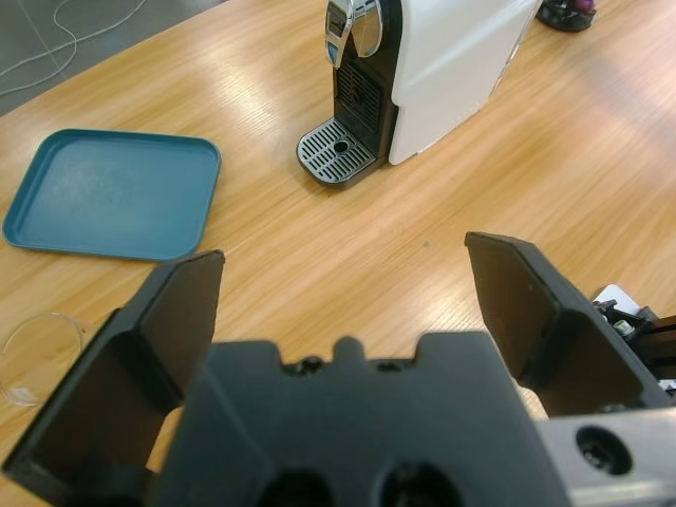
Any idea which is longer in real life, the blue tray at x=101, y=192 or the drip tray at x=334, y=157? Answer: The blue tray
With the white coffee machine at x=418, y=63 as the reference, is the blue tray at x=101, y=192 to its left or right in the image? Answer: Left
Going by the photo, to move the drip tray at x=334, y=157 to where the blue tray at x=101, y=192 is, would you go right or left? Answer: Left
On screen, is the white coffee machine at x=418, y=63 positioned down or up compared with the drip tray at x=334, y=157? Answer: Up
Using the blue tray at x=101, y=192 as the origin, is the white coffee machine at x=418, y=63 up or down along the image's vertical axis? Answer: Up
